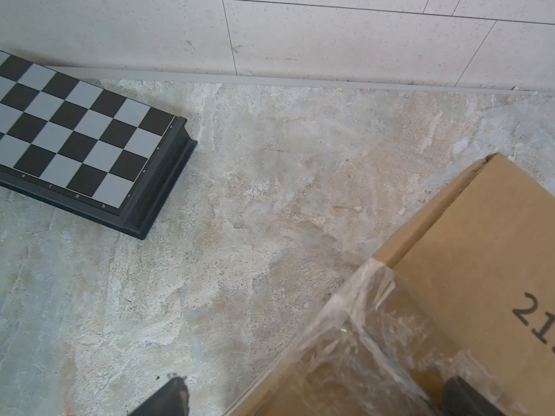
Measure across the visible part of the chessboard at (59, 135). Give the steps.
True size ≈ 13.0 cm
Opposite edges: (36, 198), (81, 80)
Apparent size = √((81 − 36)² + (198 − 80)²) = 126 px
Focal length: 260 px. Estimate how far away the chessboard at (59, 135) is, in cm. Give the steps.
Distance = focal length × true size / apparent size = 260 × 13.0 / 126 = 26.8 cm
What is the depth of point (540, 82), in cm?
41.1
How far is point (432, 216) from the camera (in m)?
0.116
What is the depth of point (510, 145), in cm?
36.1
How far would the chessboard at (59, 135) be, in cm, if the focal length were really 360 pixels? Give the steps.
Distance = focal length × true size / apparent size = 360 × 13.0 / 126 = 37.1 cm
